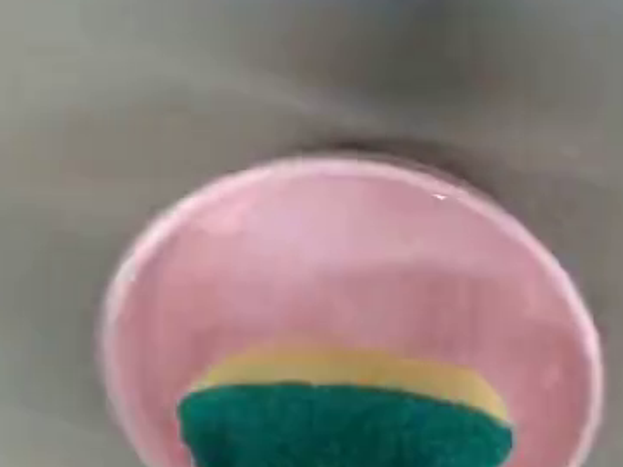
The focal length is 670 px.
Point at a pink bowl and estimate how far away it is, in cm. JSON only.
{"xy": [325, 249], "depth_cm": 20.8}
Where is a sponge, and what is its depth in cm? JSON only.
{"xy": [341, 448], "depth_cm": 12.3}
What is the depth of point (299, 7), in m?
0.18
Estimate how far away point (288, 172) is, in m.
0.15
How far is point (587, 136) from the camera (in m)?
0.19
